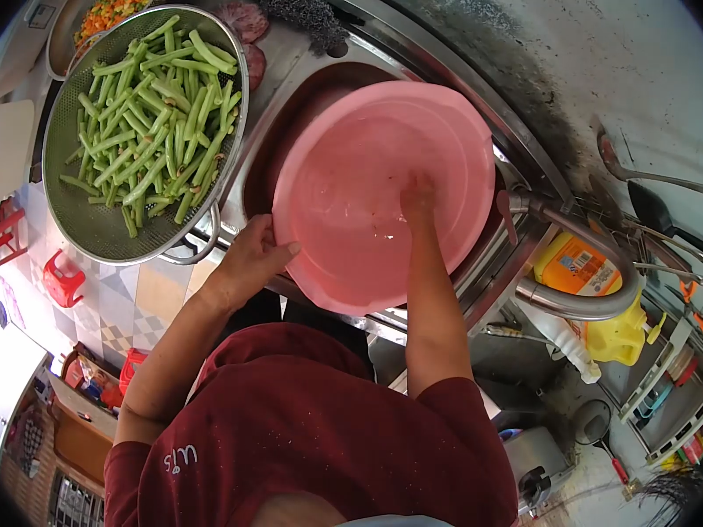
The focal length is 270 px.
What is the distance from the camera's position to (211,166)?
0.25 meters

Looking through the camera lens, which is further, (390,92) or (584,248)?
(584,248)

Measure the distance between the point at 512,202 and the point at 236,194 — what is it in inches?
17.12

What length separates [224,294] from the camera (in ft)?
0.82

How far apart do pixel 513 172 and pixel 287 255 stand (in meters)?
0.41

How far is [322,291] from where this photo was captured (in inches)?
16.59

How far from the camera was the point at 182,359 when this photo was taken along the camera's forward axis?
242 millimetres

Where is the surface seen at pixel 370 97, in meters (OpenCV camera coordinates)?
(0.022, -0.199, 0.282)

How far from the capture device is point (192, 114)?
198mm

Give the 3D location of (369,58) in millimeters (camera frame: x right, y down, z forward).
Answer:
(25, -292, 305)

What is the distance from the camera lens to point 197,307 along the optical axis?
24.3cm

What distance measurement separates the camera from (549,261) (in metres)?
0.41

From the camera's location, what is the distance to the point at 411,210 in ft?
1.49

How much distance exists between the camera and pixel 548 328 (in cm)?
37.4

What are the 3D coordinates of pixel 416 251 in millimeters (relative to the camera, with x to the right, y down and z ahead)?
(105, -19, 427)

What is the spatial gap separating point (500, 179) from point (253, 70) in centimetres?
44.9

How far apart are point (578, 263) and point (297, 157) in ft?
1.55

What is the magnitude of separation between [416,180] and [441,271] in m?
0.19

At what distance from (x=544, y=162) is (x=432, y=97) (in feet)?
0.68
